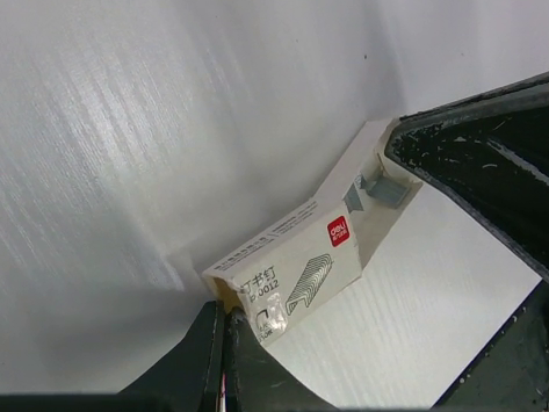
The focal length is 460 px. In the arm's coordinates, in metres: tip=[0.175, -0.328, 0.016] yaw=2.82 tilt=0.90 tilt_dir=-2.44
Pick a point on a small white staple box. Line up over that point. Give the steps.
Small white staple box: at (289, 276)
Spot straight below the gripper: (216, 315)
Offset right in the picture ≈ 0.013 m
Offset up in the picture ≈ 0.015 m
Picture right, in the arm's axes = (cos(yaw), sin(yaw)) = (cos(2.82), sin(2.82)) = (-0.949, 0.316)
Picture up, in the arm's axes = (-sin(yaw), cos(yaw)) = (-0.316, -0.949)
Move = offset right × picture right + offset up × picture up = 0.013 × (-0.949, 0.316) + 0.015 × (-0.316, -0.949) = (-0.017, -0.010) m
Target = tip + move = (0.175, -0.328) + (-0.017, -0.010) = (0.158, -0.338) m
Distance to move = √((-0.017)² + (-0.010)²) = 0.01972 m
Lined up already (within 0.02 m)? 0.01972 < 0.02, so yes
